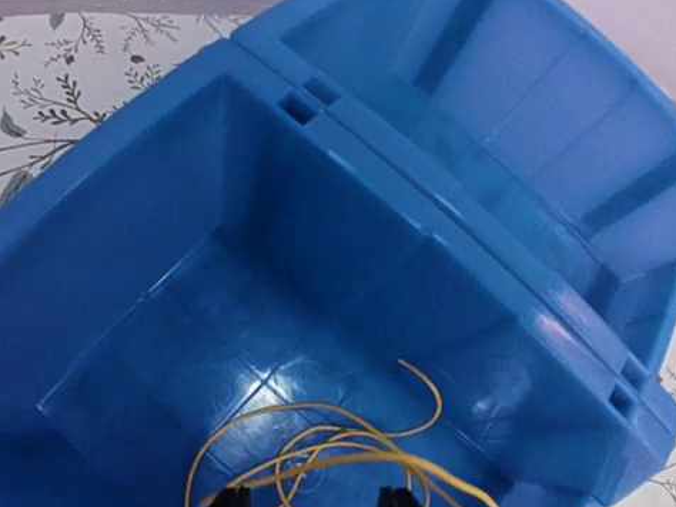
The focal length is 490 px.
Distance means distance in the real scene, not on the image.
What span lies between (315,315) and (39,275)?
0.424 ft

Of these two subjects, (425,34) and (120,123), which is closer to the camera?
(120,123)

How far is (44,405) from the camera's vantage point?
0.599ft

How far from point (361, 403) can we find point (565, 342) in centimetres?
11.3

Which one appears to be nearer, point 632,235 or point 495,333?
point 495,333

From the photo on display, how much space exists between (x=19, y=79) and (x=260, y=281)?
0.651ft

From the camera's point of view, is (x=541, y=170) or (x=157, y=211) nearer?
(x=157, y=211)

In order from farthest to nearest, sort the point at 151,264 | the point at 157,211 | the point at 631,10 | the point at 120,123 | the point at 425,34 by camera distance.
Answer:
1. the point at 631,10
2. the point at 425,34
3. the point at 151,264
4. the point at 157,211
5. the point at 120,123

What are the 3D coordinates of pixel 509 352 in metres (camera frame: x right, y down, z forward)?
(0.055, 0.031, 0.146)

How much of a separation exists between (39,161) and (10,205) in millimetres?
145

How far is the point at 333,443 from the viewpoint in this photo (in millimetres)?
210

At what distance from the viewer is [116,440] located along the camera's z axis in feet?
0.61

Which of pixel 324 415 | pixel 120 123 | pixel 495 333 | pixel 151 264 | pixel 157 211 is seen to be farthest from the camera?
pixel 324 415

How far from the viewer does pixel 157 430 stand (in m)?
0.19

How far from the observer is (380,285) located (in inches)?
6.74

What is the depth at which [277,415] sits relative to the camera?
20.9 cm

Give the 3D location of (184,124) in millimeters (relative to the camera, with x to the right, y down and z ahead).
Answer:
(-47, -40, 140)

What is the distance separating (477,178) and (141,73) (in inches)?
8.29

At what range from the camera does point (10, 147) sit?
224mm

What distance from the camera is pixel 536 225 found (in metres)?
0.28

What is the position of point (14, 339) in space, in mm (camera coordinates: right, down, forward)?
(-105, 28, 132)

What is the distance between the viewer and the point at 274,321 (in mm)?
224
